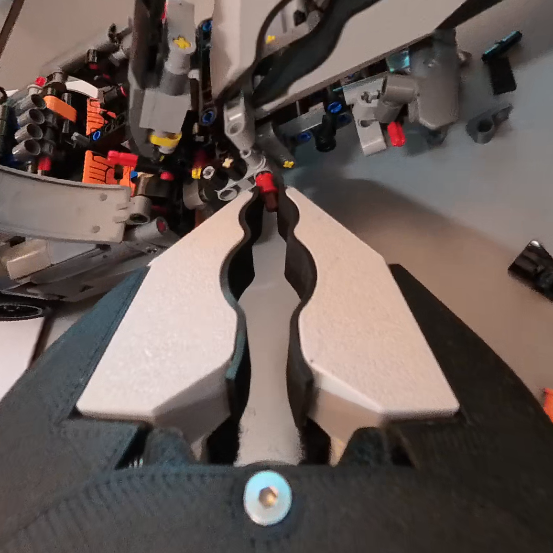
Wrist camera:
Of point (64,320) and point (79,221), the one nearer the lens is point (79,221).
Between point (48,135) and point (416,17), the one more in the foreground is point (416,17).
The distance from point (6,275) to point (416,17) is 18.5 centimeters.
